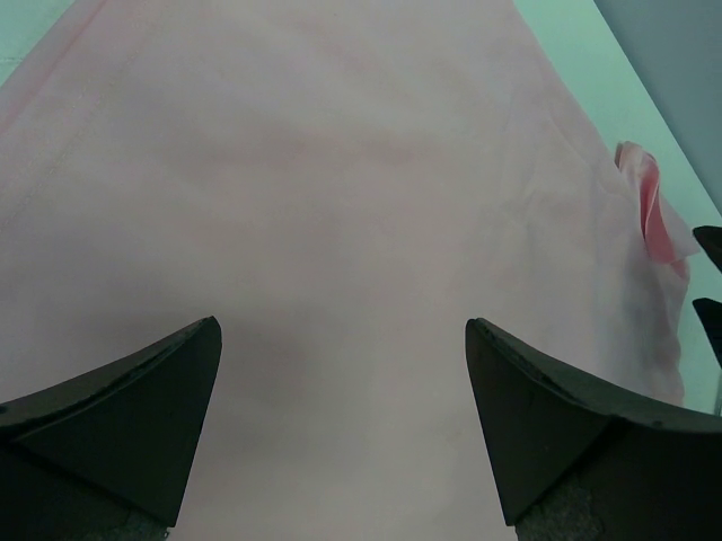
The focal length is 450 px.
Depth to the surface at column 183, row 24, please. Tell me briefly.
0.191 meters from the camera.

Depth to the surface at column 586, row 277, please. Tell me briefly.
0.383 meters from the camera.

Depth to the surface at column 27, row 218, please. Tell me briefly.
0.162 meters from the camera.

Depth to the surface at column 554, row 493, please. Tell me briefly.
0.083 meters from the camera.

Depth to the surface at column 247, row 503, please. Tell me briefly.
0.213 meters from the camera.

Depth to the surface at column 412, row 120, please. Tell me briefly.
0.266 meters from the camera.

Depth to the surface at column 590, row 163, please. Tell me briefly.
Close to 0.381 meters.

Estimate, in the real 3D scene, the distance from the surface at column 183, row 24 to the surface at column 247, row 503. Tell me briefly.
I get 0.222 meters.

